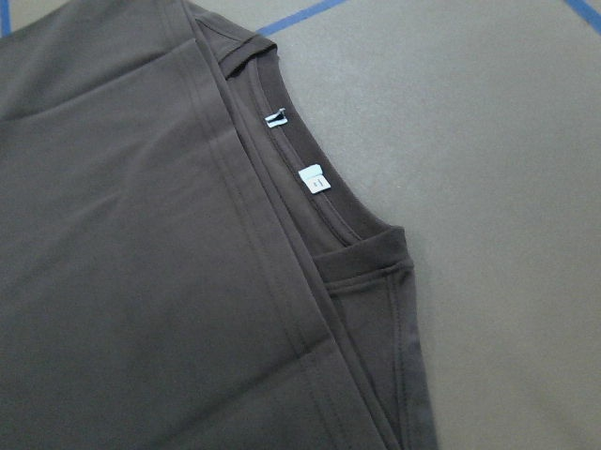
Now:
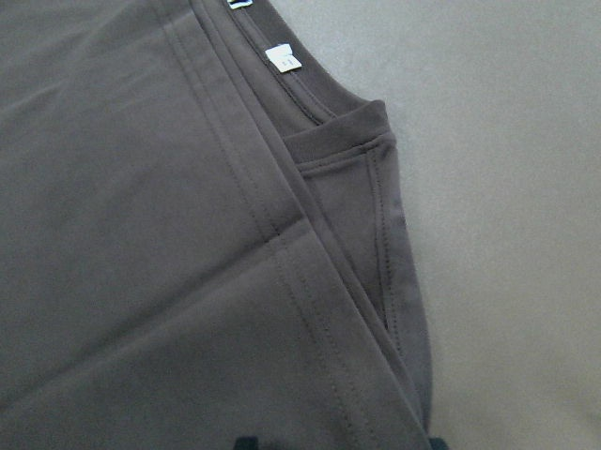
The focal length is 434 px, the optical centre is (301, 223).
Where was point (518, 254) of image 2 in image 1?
[521, 385]
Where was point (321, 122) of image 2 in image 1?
[347, 243]
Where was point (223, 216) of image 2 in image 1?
[261, 330]
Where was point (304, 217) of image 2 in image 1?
[331, 337]
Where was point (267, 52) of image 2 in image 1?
[300, 172]
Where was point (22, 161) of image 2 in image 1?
[88, 267]
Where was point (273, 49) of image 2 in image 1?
[305, 169]
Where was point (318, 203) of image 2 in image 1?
[344, 323]
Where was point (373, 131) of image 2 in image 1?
[393, 257]
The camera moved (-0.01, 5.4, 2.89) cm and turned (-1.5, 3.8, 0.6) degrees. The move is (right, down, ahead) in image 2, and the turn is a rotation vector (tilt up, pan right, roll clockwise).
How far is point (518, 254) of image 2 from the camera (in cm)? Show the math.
In image 1: (521, 385)
Lens distortion: small
With the camera's turn undone = (521, 385) rotated by (1.5, -3.8, -0.6) degrees = (486, 365)
Shift in y = 365 - 254 = 111 px
Pixels from centre = 365 - 223 = 142 px
Depth = (focal length * move down - pixels from centre * move ahead) / shift = (434 * 5.4 - 142 * 2.89) / 111 = (2343.6 - 410.38) / 111 = 1933.22 / 111 = 17.4 cm
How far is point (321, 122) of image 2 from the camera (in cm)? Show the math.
In image 1: (347, 243)
Lens distortion: small
With the camera's turn undone = (347, 243) rotated by (1.5, -3.8, -0.6) degrees = (318, 231)
Shift in y = 231 - 122 = 109 px
Pixels from centre = 231 - 223 = 8 px
Depth = (focal length * move down - pixels from centre * move ahead) / shift = (434 * 5.4 - 8 * 2.89) / 109 = (2343.6 - 23.12) / 109 = 2320.48 / 109 = 21.3 cm
